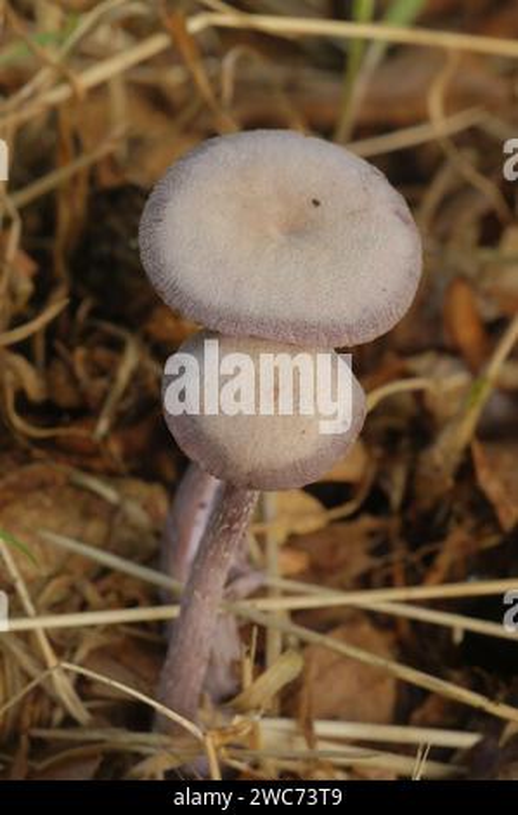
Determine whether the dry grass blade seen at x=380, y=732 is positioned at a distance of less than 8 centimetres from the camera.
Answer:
nope
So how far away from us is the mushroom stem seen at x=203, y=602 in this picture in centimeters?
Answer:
roughly 15.9 centimetres
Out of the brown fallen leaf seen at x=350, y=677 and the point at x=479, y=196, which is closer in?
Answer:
the brown fallen leaf seen at x=350, y=677
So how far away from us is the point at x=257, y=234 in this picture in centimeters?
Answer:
roughly 13.8 centimetres
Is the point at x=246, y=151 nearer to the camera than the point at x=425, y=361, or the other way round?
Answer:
the point at x=246, y=151
